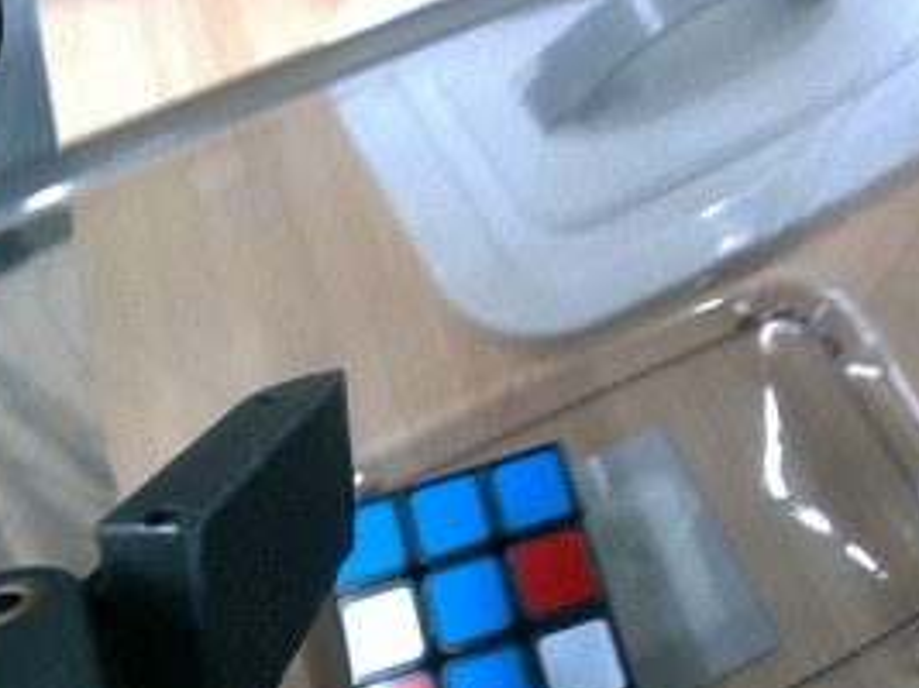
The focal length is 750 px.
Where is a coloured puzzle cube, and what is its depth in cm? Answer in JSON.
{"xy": [487, 658], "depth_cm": 15.0}
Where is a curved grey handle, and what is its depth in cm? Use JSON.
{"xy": [579, 70], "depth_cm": 28.0}
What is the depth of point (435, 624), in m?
0.153
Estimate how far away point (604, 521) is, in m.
0.220
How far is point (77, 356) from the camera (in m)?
0.246
